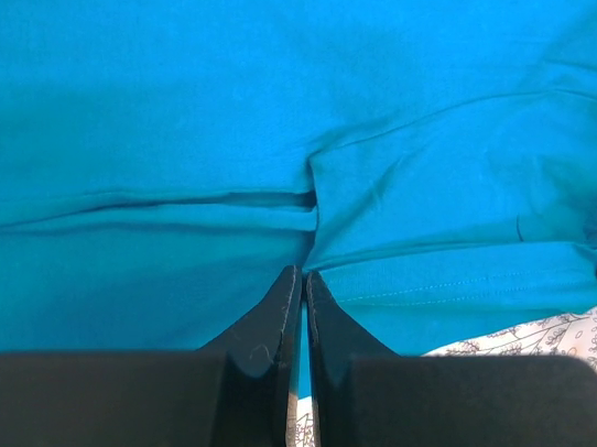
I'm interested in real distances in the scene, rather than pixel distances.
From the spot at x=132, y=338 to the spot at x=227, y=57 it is 4 in.
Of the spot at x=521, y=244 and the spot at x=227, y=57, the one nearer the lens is the spot at x=227, y=57.
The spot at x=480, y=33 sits 7 in from the camera.
